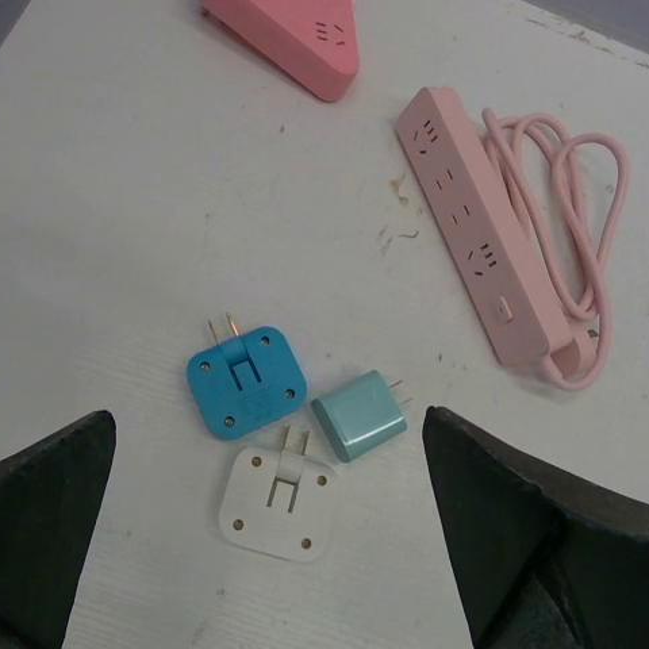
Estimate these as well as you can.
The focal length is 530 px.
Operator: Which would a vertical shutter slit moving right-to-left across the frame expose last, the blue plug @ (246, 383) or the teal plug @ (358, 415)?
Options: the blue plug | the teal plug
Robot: the blue plug
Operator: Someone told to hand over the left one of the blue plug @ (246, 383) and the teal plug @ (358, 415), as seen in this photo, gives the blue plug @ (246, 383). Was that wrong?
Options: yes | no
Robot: no
